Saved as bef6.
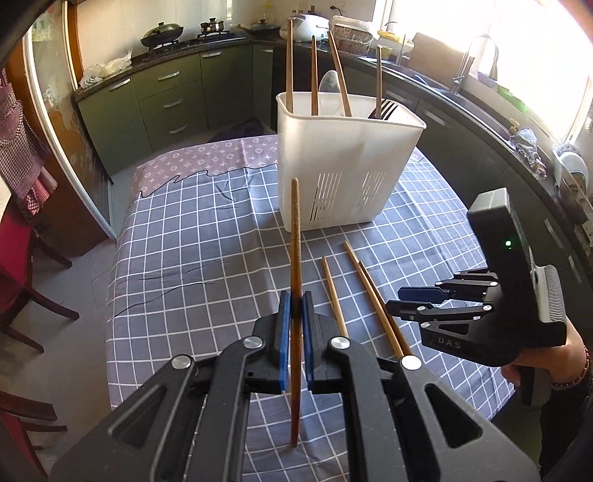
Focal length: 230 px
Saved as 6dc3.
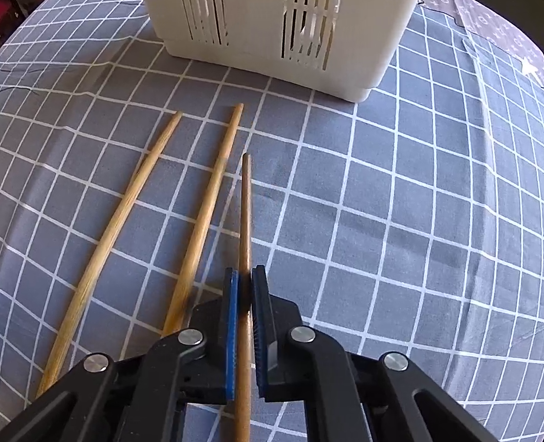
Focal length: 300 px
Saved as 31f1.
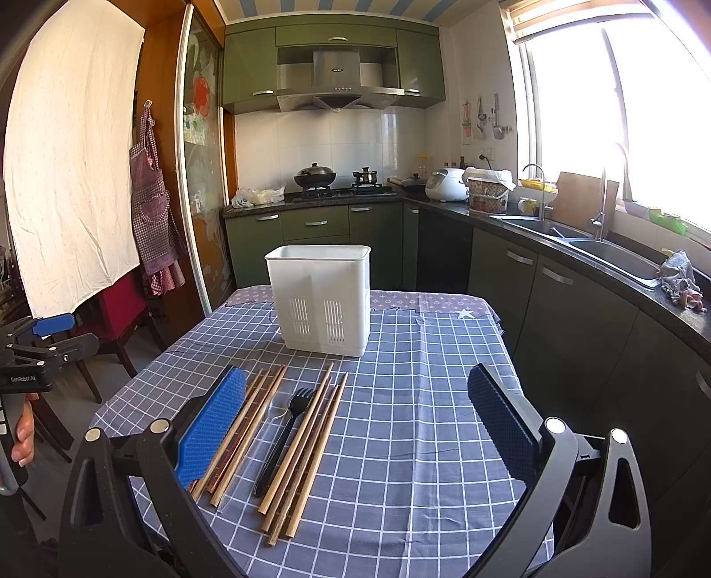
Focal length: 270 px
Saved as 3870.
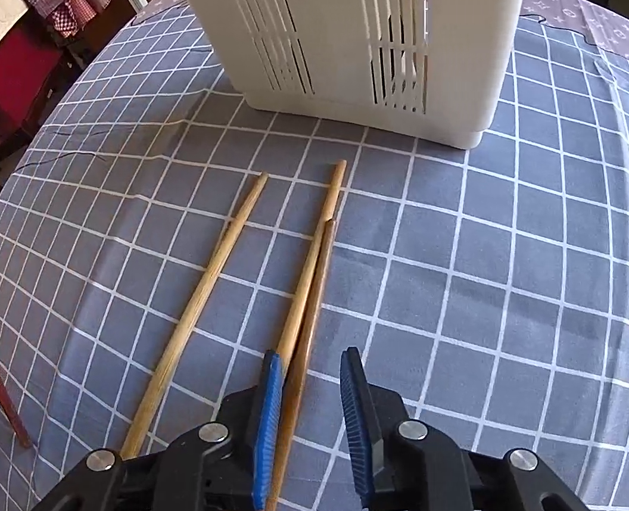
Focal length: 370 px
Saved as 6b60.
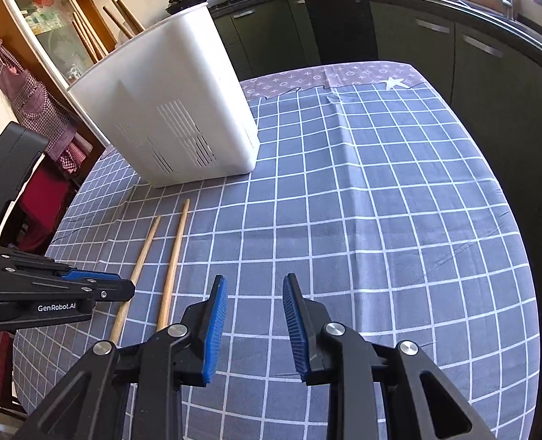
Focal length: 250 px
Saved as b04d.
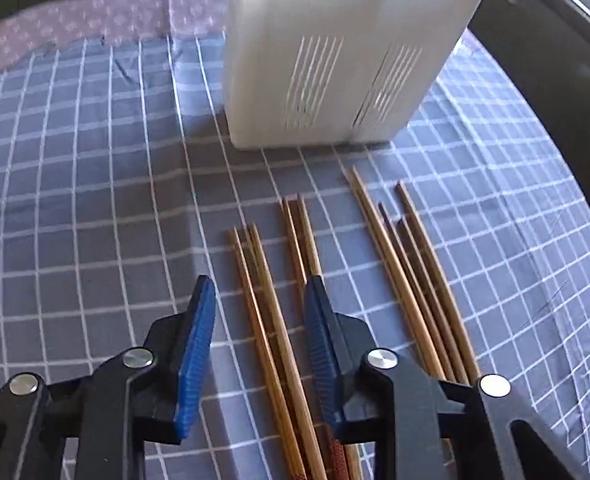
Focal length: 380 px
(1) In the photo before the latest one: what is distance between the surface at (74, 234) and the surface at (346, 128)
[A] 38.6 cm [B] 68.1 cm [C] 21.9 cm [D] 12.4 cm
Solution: A
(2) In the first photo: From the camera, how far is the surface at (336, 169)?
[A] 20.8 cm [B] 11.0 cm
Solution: A
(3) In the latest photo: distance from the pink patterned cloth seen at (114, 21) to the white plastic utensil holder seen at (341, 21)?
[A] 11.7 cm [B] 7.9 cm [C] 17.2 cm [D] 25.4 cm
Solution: D
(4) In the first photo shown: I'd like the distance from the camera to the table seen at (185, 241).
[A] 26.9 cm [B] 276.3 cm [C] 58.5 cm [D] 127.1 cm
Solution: A
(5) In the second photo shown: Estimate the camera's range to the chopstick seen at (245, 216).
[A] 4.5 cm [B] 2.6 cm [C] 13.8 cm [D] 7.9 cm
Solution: C
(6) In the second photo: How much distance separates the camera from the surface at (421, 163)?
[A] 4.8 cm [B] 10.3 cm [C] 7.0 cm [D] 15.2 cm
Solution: D
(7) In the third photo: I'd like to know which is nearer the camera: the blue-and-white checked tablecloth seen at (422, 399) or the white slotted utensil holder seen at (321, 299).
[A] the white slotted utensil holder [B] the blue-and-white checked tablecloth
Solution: B
